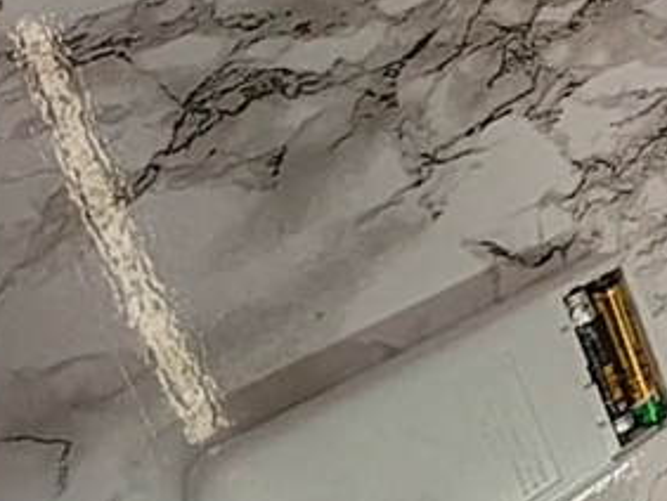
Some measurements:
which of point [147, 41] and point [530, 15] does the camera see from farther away Point [530, 15]
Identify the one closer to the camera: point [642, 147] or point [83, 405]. Point [83, 405]
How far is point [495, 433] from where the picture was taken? 186 millimeters
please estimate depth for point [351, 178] 201 millimeters
